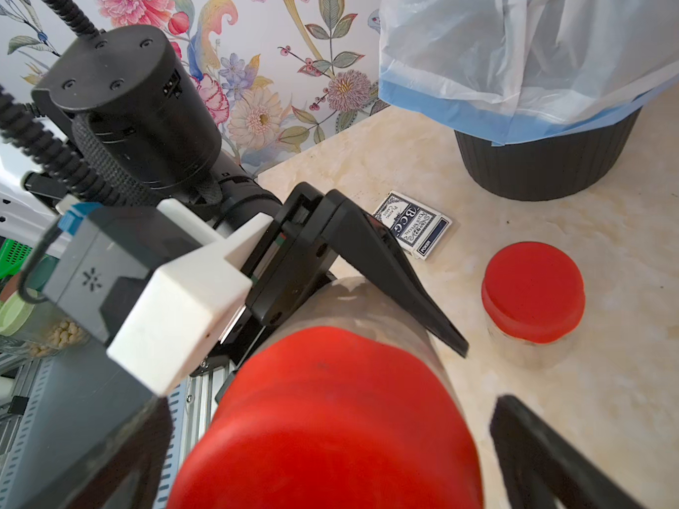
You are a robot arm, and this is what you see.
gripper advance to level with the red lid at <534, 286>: 5.8 inches
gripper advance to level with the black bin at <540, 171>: 11.5 inches
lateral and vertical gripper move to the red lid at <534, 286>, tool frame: right by 6.0 inches, down by 2.3 inches
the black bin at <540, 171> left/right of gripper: right
